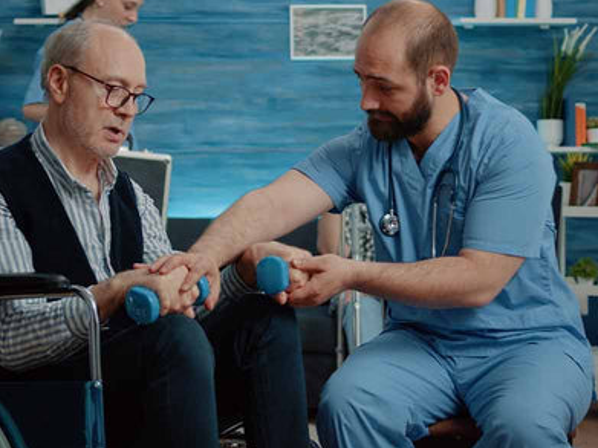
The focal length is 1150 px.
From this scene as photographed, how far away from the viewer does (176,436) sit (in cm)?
167

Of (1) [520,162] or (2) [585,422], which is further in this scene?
(2) [585,422]

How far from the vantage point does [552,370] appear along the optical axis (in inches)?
77.4

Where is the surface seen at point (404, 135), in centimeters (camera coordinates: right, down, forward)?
(20, -17, 215)

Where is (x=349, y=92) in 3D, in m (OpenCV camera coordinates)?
(0.23, -0.60, 5.22)

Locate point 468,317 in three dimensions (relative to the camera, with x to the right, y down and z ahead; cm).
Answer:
(30, 17, 206)

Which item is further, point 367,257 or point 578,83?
point 578,83

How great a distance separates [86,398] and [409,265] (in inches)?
23.5

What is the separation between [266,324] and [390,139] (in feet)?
1.62

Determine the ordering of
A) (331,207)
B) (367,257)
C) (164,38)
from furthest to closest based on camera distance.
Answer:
1. (164,38)
2. (367,257)
3. (331,207)

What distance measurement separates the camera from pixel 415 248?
7.16 ft

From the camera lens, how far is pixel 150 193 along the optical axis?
11.7 ft

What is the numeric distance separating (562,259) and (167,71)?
191 centimetres

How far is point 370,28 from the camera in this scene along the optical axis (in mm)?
2098

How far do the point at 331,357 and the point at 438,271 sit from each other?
2498 millimetres

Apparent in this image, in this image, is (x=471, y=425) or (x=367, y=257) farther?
(x=367, y=257)

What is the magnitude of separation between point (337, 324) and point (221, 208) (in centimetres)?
108

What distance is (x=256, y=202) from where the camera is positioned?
2.17m

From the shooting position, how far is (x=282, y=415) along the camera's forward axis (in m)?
1.80

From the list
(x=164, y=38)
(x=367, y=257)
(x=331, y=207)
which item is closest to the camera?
(x=331, y=207)

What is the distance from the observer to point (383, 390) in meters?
1.94

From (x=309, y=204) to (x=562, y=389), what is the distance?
0.59 metres

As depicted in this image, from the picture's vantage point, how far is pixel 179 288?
1.76 m
